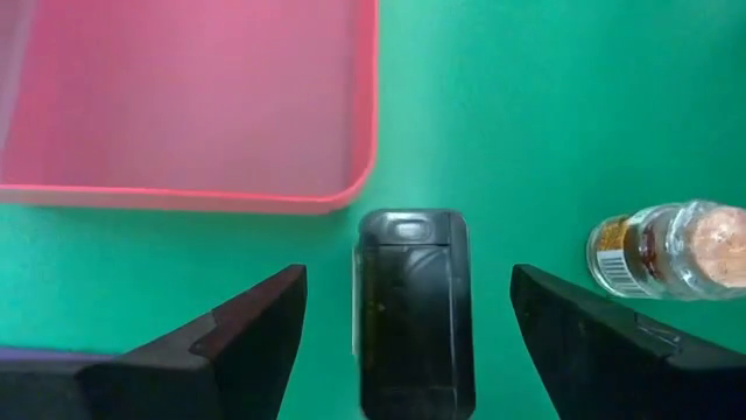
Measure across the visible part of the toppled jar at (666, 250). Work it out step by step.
Actual span ≈ 3.9 cm
Opposite edges: (666, 204), (666, 298)
Span in the image = 298 - 204 = 94 px
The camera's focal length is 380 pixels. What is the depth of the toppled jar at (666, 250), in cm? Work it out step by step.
Distance = focal length · actual span / span in the image = 380 · 3.9 / 94 = 15.8 cm
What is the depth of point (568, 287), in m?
0.09
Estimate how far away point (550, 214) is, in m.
0.20
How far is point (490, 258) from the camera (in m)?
0.19
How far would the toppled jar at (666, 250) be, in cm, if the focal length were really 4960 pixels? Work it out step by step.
Distance = focal length · actual span / span in the image = 4960 · 3.9 / 94 = 205.8 cm
